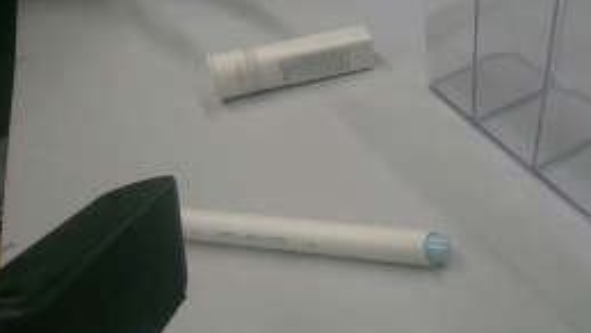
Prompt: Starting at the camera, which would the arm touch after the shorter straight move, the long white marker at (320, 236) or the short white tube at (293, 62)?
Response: the long white marker

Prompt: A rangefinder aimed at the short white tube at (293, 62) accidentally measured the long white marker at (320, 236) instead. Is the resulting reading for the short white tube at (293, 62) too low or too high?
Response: too low

